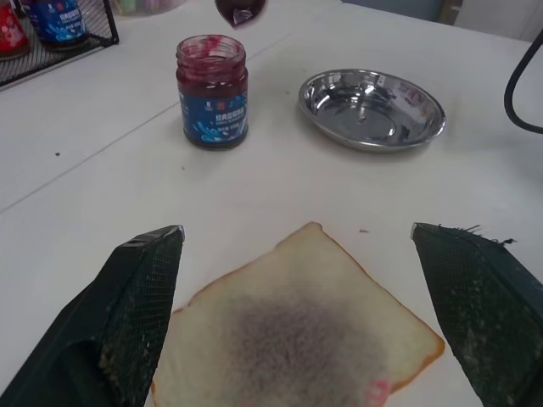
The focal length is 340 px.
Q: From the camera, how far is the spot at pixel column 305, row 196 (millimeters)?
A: 258
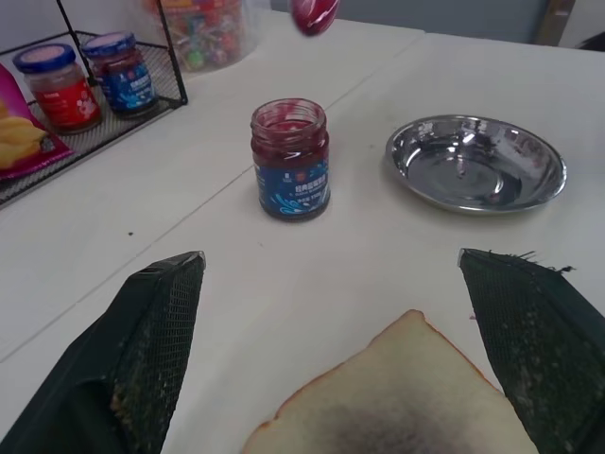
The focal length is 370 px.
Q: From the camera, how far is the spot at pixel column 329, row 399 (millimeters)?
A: 182
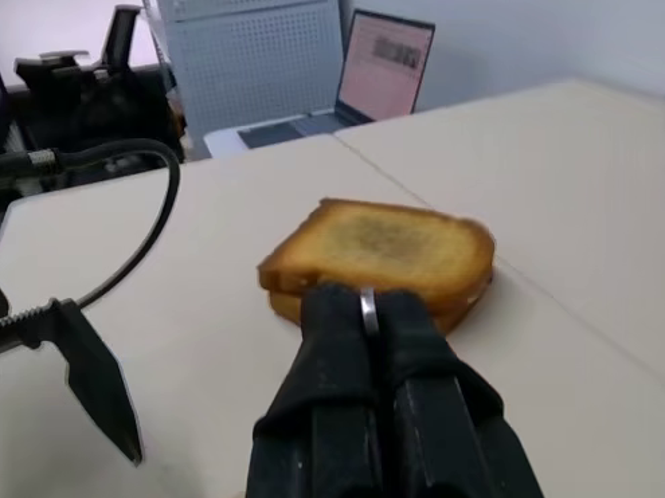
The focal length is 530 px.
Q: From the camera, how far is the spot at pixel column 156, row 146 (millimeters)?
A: 240
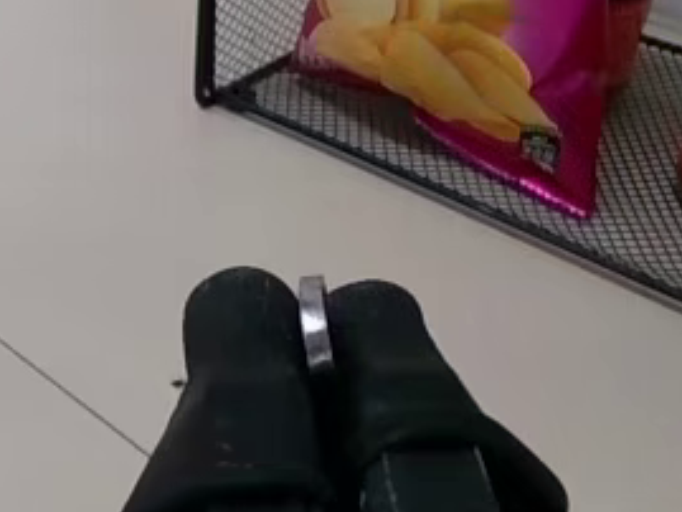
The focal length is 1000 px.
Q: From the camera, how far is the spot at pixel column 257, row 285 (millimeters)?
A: 96
